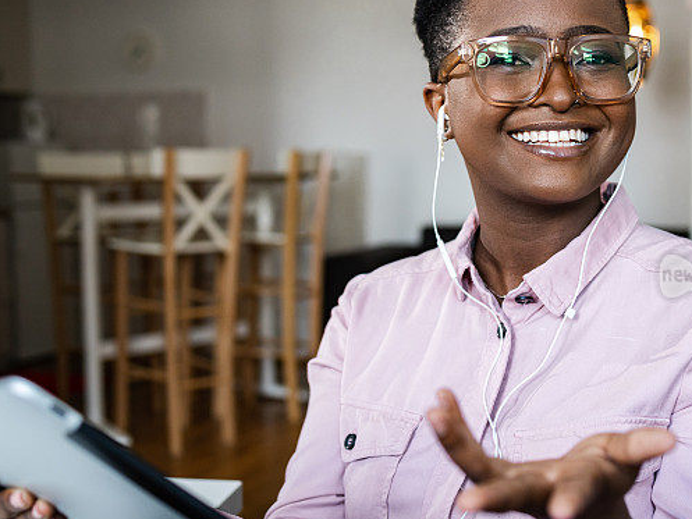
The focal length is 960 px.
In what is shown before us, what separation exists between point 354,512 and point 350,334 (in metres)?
0.20

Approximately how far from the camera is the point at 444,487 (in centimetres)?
96

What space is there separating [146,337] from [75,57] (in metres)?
2.63

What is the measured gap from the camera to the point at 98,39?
589 cm

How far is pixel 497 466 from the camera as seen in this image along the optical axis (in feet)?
1.75

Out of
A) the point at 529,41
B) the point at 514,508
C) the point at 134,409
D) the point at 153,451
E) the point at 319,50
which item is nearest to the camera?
the point at 514,508

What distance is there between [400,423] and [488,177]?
0.28 meters

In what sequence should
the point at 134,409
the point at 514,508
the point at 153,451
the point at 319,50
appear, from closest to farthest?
1. the point at 514,508
2. the point at 153,451
3. the point at 134,409
4. the point at 319,50

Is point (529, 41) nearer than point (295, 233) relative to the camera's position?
Yes

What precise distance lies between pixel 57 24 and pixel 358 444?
550 centimetres

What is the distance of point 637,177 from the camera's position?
454cm

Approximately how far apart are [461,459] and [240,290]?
364 cm

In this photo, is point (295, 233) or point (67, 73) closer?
point (295, 233)

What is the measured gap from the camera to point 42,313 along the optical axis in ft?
18.2

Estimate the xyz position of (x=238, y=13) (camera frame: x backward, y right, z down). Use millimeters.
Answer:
(-5504, -603, -1393)

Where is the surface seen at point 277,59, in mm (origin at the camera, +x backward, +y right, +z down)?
(-5441, -380, -1124)

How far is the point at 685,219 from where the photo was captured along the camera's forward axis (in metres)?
4.54

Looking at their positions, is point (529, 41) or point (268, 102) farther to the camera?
point (268, 102)

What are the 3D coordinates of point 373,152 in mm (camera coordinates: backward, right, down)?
(-5239, 153, -584)

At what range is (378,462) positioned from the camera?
1.01 meters

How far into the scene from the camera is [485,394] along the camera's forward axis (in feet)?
3.17

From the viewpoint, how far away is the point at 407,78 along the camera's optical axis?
5.13 metres

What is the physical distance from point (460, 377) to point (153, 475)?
0.44 metres
